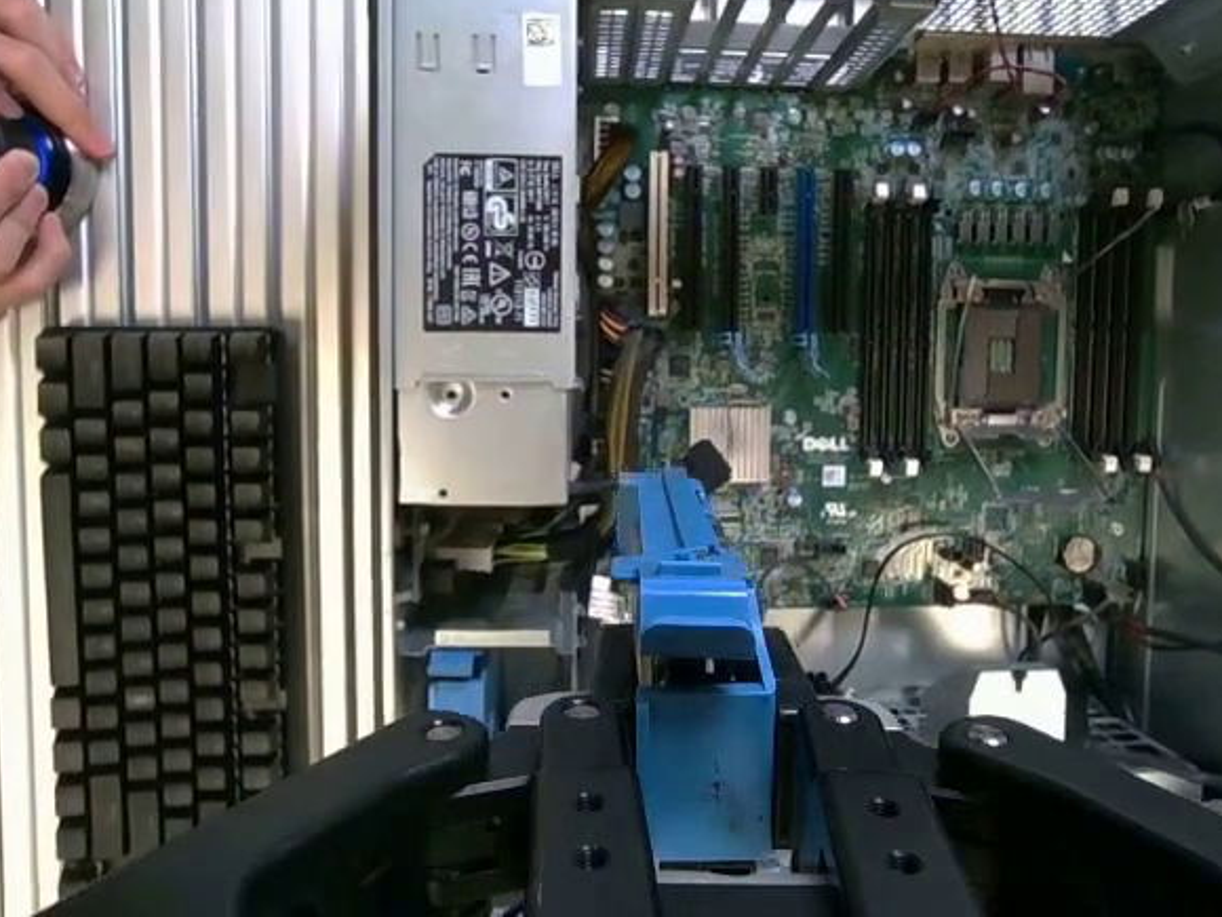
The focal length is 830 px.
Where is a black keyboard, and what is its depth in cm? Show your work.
Location: (161, 437)
Edge pixels: (50, 610), (284, 605)
Size in the image = √((284 − 50)² + (610 − 605)²) = 234 px
Actual size ≈ 11.9 cm
Distance from the camera = focal length × actual size / size in the image = 830 × 11.9 / 234 = 42.2 cm
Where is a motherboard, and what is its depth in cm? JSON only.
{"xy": [892, 279], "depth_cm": 46.2}
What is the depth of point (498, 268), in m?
0.304
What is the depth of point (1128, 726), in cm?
46.6
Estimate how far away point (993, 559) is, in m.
0.477
